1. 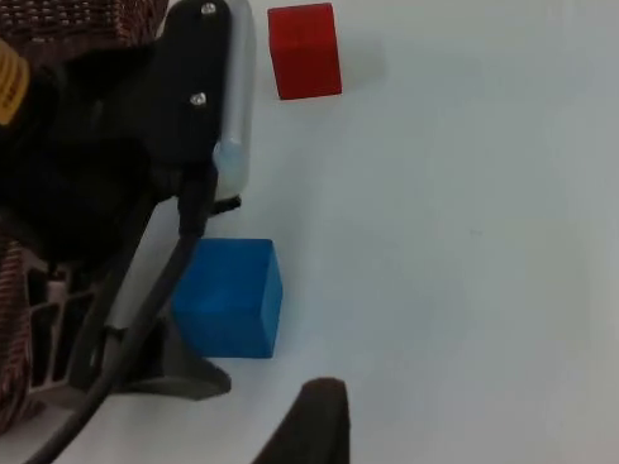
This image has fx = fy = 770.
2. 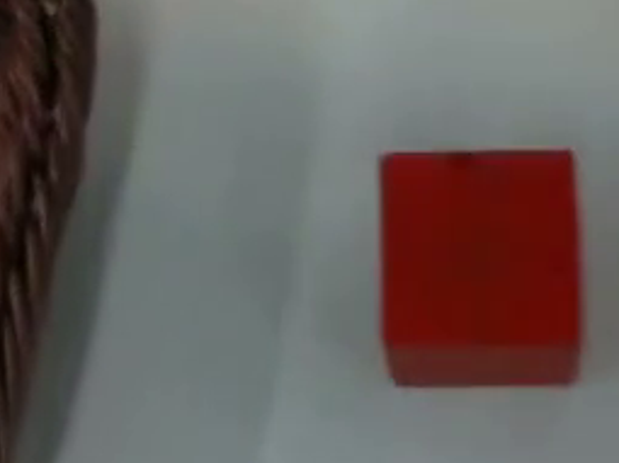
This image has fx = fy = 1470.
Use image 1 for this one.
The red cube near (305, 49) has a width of five centimetres.
